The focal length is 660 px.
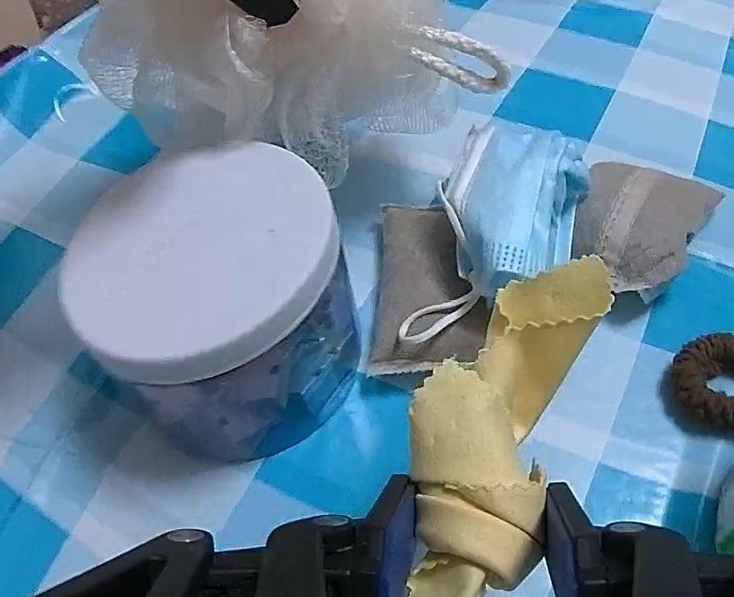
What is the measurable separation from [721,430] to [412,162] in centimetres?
19.5

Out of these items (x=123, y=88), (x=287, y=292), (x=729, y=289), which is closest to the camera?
(x=287, y=292)

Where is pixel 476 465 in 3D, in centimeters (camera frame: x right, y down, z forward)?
(2.1, 3.3, 12.9)

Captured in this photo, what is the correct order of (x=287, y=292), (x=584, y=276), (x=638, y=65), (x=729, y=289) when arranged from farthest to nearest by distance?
(x=638, y=65)
(x=729, y=289)
(x=287, y=292)
(x=584, y=276)

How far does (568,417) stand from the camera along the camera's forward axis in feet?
0.763

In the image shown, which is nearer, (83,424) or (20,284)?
(83,424)

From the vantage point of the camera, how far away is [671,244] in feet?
0.818

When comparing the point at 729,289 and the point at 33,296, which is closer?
the point at 729,289

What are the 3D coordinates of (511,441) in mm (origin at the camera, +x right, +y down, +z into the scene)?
(30, 30, 134)

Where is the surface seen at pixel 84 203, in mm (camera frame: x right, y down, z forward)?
(-160, -54, 349)

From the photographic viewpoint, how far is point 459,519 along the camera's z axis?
12.5cm

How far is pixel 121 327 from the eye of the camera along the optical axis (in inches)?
7.72

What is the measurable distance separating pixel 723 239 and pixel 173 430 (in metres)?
0.250

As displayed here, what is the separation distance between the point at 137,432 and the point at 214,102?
0.425 feet

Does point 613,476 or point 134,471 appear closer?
point 613,476

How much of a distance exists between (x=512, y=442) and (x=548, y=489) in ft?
0.041

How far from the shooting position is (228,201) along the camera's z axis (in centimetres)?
22.4

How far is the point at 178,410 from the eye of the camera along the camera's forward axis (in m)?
0.214

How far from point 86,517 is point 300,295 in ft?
0.422

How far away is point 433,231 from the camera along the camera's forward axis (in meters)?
0.270

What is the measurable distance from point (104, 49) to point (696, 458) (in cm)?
26.6

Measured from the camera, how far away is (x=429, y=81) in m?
0.242

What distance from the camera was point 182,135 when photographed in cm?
24.2
